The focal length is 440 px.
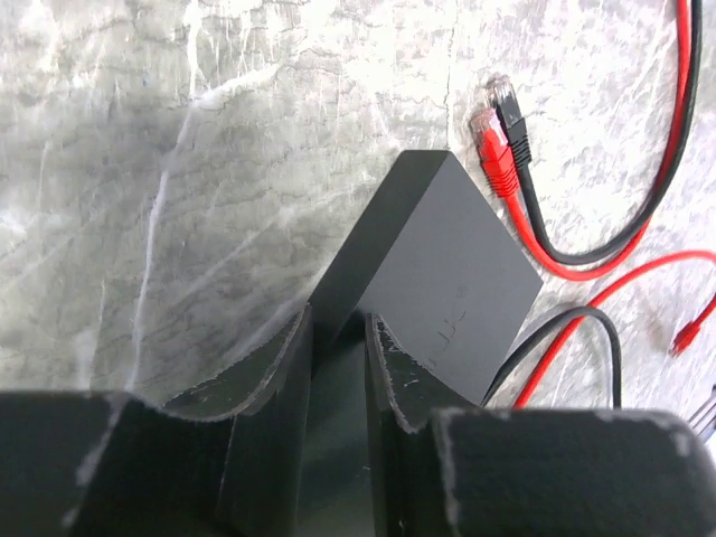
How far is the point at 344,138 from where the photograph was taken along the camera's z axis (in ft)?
0.521

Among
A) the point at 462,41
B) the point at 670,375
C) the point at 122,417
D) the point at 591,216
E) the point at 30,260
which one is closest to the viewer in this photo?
the point at 122,417

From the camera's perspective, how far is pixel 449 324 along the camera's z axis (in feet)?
0.577

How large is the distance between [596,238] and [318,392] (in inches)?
9.57

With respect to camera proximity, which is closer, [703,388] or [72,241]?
[72,241]

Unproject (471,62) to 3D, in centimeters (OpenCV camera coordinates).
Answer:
(5.0, -9.1, 18.9)

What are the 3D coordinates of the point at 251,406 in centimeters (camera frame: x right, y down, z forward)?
(-1.8, 2.3, 7.3)

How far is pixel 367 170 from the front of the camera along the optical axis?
16.8 cm

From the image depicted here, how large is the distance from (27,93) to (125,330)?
0.215ft

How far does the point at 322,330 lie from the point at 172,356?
0.158ft

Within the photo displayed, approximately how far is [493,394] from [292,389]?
184 millimetres

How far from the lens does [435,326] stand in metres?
0.171

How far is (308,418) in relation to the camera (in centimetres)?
14.3

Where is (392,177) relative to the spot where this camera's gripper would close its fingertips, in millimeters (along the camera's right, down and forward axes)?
(20, -54, 22)

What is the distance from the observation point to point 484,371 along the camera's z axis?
20.1cm

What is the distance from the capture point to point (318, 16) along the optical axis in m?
0.143

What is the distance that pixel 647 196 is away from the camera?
335 millimetres

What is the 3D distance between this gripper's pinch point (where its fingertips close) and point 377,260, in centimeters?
2.5

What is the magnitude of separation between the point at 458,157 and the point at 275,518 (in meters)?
0.160

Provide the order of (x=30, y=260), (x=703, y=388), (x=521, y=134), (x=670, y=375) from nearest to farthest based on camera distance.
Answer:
(x=30, y=260) < (x=521, y=134) < (x=670, y=375) < (x=703, y=388)

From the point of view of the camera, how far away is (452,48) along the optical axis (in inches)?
7.13

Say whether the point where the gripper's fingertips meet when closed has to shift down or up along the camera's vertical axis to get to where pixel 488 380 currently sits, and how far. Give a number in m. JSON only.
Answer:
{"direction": "down", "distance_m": 0.034}

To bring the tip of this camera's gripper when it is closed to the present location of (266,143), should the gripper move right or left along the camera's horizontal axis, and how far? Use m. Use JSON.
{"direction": "left", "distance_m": 0.023}

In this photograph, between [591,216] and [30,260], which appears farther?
[591,216]

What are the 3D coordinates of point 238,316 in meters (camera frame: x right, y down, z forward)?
(-0.040, 0.015, 0.149)

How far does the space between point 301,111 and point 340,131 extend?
0.017m

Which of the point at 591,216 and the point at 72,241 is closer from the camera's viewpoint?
the point at 72,241
